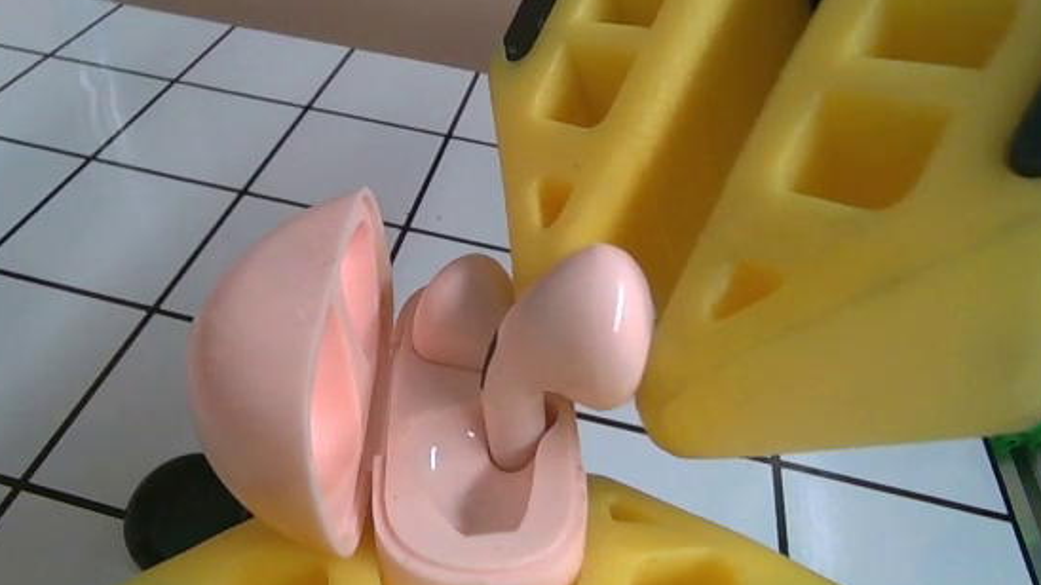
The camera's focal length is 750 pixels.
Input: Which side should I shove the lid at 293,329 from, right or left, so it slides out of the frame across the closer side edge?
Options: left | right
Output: right
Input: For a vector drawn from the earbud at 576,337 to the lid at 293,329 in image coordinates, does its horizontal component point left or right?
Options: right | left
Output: left
